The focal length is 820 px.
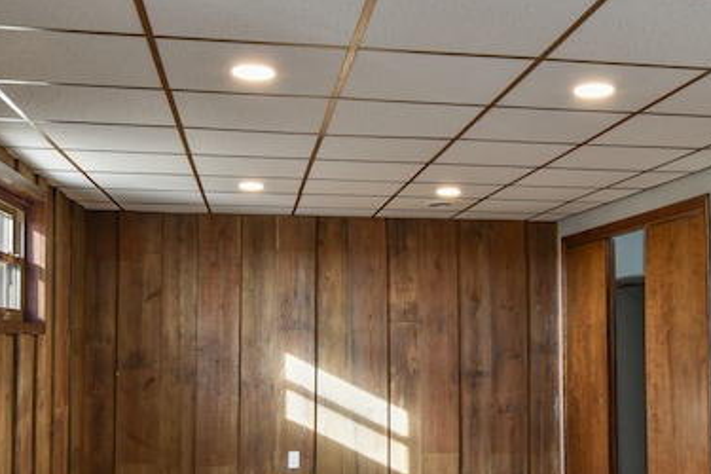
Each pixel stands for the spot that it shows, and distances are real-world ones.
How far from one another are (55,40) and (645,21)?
1.68 meters

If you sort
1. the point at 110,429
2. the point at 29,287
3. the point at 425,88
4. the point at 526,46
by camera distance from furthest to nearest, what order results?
the point at 110,429 → the point at 29,287 → the point at 425,88 → the point at 526,46

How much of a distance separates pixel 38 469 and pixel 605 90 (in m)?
3.67

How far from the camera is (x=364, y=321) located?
6.31m

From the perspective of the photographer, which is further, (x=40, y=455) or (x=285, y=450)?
(x=285, y=450)

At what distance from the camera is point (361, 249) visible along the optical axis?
20.9 feet

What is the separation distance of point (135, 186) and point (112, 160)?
82 cm

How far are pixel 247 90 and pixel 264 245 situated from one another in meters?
3.38

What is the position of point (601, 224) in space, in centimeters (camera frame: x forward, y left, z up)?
(565, -172, 9)

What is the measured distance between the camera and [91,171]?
4.60 meters

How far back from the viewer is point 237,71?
9.06 ft

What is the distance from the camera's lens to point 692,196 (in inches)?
175

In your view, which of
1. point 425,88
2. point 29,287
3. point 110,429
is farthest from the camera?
point 110,429

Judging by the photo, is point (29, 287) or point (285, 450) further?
point (285, 450)

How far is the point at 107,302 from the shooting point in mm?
6121

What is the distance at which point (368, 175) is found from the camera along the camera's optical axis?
15.2ft

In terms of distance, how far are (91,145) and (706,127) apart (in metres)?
2.73

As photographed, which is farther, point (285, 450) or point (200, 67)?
point (285, 450)

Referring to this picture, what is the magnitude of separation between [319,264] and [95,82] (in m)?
3.52

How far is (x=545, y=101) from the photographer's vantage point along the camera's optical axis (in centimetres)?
303

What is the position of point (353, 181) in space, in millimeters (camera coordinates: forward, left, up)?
(4825, 6, 321)

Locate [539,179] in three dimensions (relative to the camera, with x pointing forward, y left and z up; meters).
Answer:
(4.68, -1.05, 0.33)

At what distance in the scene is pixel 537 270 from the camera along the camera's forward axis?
6495 mm
